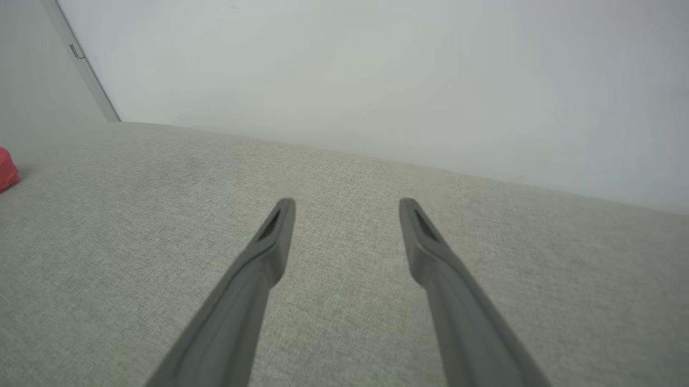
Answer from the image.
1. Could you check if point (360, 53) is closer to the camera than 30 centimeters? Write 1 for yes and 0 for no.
0
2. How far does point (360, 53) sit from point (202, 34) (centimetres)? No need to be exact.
Approximately 33 centimeters
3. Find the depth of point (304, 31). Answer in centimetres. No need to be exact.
Approximately 43 centimeters
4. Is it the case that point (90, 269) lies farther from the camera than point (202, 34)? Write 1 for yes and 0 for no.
0
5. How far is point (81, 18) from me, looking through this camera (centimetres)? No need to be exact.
Approximately 61 centimeters
